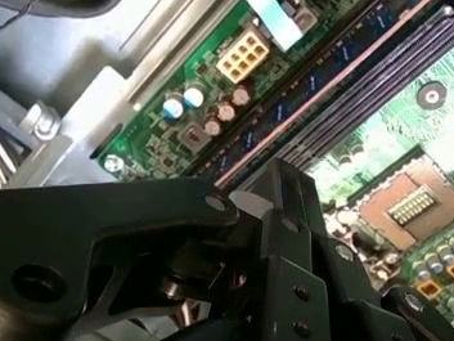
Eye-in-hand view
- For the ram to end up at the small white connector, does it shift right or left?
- Left
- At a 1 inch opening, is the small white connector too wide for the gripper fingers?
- No
